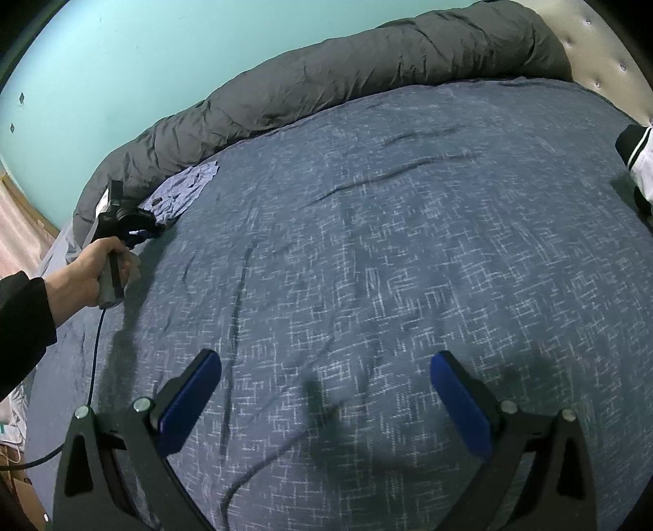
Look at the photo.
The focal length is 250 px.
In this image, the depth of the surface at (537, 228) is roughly 6.0 inches.
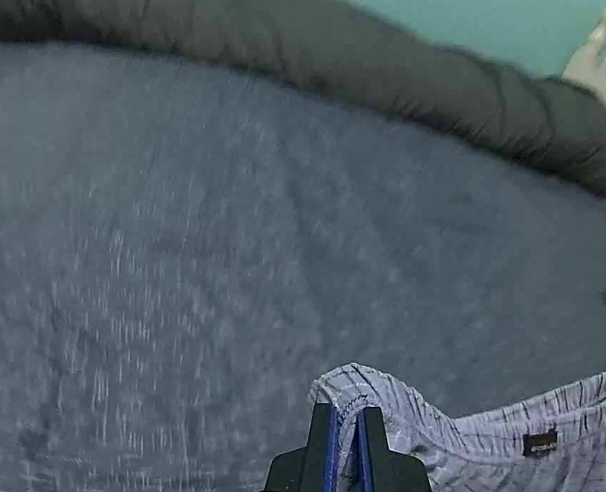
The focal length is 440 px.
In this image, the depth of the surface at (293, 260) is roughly 16.6 inches.
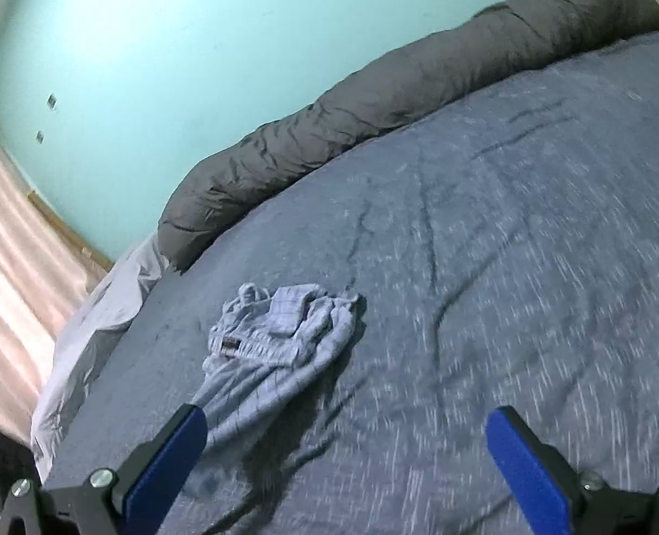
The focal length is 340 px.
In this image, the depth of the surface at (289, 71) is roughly 40.6 inches.
